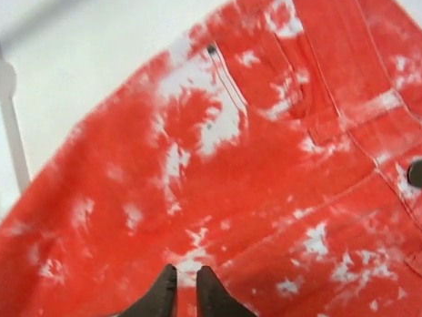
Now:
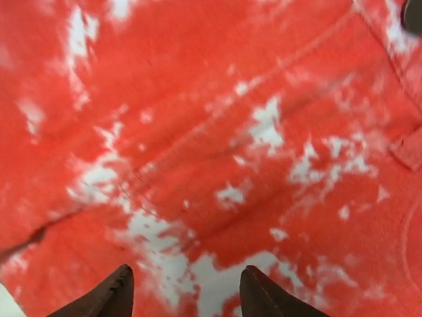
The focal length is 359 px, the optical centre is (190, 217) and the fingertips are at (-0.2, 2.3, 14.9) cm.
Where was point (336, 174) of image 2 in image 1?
[367, 276]
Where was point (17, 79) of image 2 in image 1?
[126, 189]
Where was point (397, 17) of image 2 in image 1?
[405, 177]
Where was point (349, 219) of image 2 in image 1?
[378, 311]
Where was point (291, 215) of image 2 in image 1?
[333, 304]
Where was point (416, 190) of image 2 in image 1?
out of view
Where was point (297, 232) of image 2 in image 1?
out of view
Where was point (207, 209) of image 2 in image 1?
[270, 296]
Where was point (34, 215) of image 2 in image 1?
[134, 292]
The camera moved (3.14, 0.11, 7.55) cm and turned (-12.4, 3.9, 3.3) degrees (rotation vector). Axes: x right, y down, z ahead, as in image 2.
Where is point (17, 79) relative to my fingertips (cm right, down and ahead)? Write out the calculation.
In image 1: (126, 189)
Lens distortion: small
Corrected for the turn = (126, 189) rotated by (12.4, -3.9, -3.3) degrees = (93, 112)
Disparity in x = 93 - 17 = 76 px
Pixels from centre = 93 - 190 = -97 px
Depth = (focal length · move right - pixels from centre · move ahead) / disparity = (359 · 3.14 - (-97) · 7.55) / 76 = (1127.26 - (-732.35)) / 76 = 1859.61 / 76 = 24.5 cm
Right of the camera ≈ -12.0 cm
Down from the camera ≈ -9.5 cm
From the fingertips = (right, down, depth) - fingertips = (-12.0, -9.5, 24.5) - (-0.2, 2.3, 14.9) = (-11.8, -11.8, 9.6) cm
Is that point where the fingertips would close? no
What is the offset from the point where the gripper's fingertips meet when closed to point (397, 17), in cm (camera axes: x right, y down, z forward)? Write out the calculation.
In image 1: (405, 177)
Lens distortion: small
Corrected for the turn = (405, 177) rotated by (12.4, -3.9, -3.3) degrees = (378, 86)
Disparity in y = 86 - 17 = 69 px
Pixels from centre = 86 - 217 = -131 px
Depth = (focal length · move down - pixels from centre · move ahead) / disparity = (359 · 0.11 - (-131) · 7.55) / 69 = (39.49 - (-989.05)) / 69 = 1028.54 / 69 = 14.9 cm
Right of the camera = (x - centre x) · depth / focal length = (397 - 190) · 14.9 / 359 = 8.6 cm
Down from the camera = (y - centre y) · depth / focal length = (17 - 217) · 14.9 / 359 = -8.3 cm
From the fingertips = (right, down, depth) - fingertips = (8.6, -8.3, 14.9) - (-0.2, 2.3, 14.9) = (8.8, -10.6, 0.0) cm
Is that point where the fingertips would close? no
